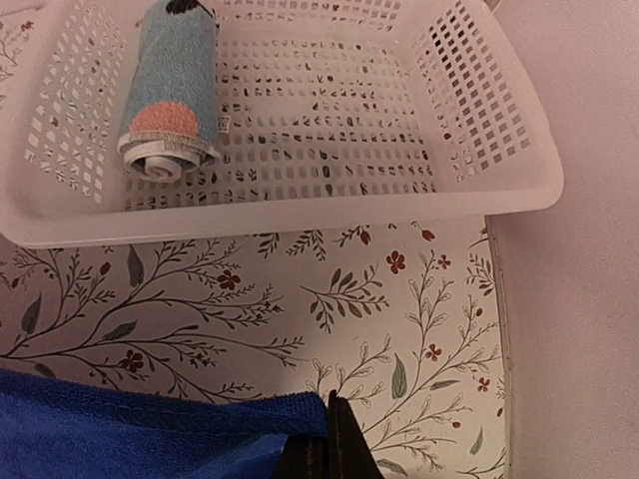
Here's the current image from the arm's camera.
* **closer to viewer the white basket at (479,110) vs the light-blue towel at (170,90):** light-blue towel
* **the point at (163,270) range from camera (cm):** 22.0
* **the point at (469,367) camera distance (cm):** 25.3
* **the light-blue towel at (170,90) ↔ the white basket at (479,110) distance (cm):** 23.6
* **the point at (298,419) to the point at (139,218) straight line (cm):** 9.9
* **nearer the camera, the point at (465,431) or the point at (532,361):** point at (465,431)
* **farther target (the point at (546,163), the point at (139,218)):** point at (546,163)
